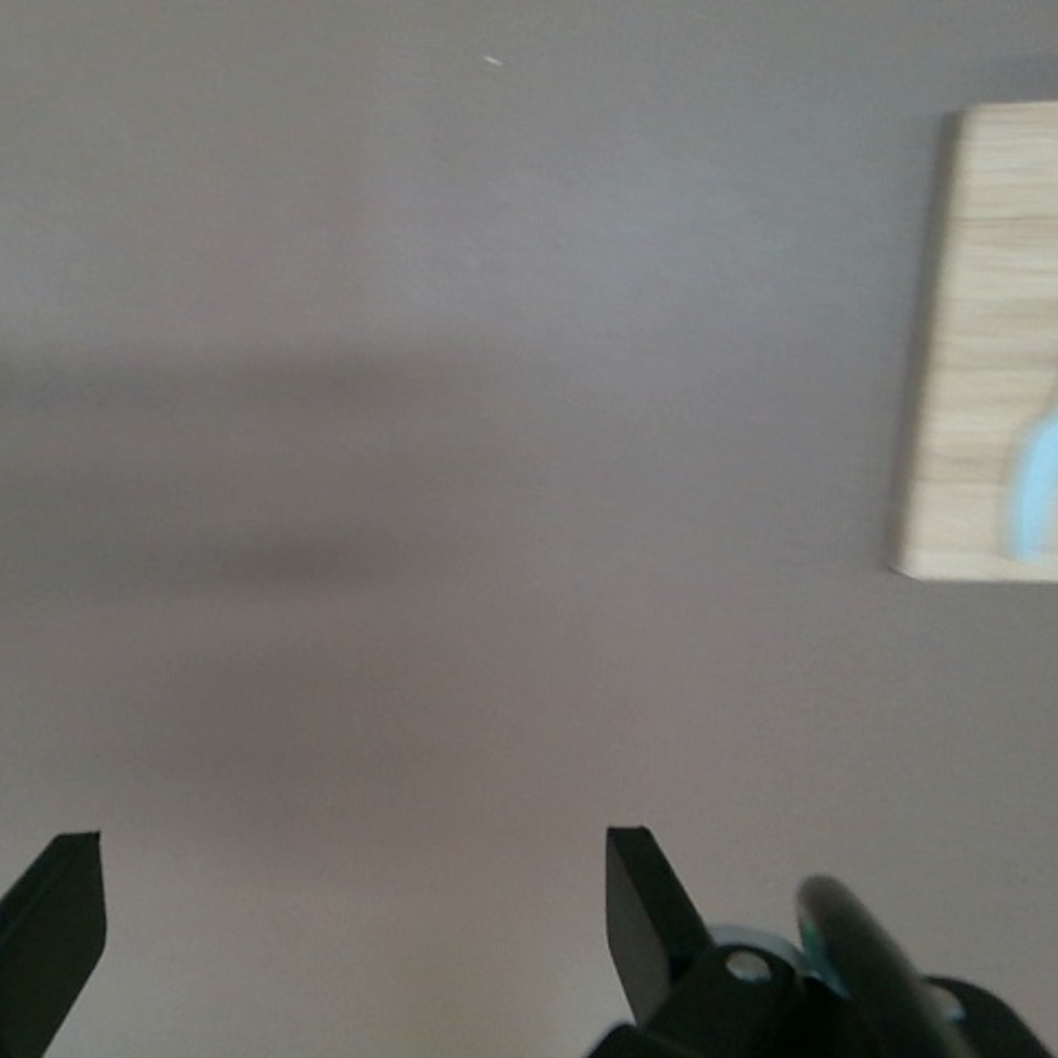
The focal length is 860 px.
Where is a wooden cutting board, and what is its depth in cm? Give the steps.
Position in the image: (1030, 192)
Edge pixels: (1003, 106), (1003, 578)
Span in pixels = 578 - 106 = 472 px
Physical span ~ 23.7 cm
Depth = focal length * physical span / span in pixels = 860 * 23.7 / 472 = 43.2 cm
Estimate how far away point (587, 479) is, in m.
0.48
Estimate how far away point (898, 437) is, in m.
0.46
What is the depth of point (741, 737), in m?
0.51
